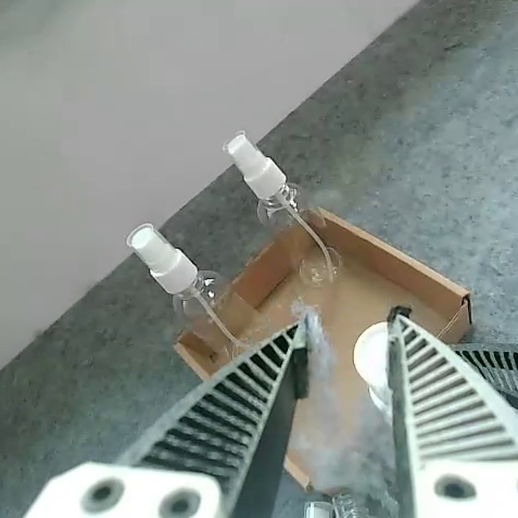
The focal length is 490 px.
width of the cylindrical cap at (174, 270) (centimeters): 1.8
